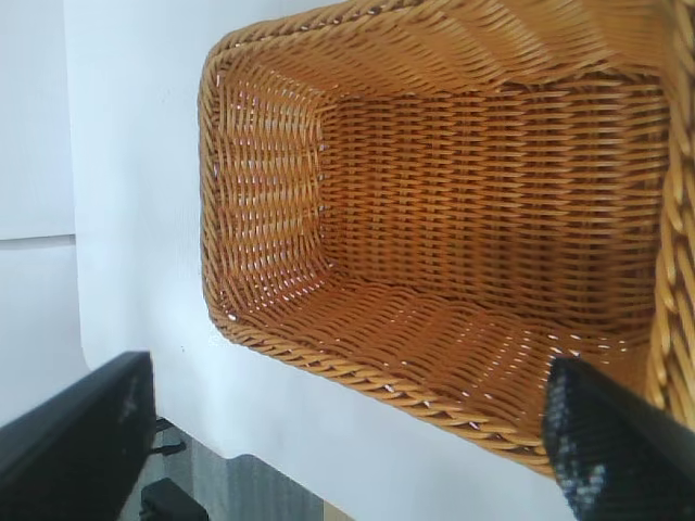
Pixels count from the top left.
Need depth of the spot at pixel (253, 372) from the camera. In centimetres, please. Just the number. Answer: 49.1
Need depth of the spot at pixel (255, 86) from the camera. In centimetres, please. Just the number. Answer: 34.2
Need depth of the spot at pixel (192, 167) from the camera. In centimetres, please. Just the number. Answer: 52.8
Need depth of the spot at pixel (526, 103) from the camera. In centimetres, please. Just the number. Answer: 27.7
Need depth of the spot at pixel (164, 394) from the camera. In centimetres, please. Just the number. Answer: 61.7
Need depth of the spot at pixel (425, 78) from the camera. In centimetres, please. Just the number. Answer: 29.4
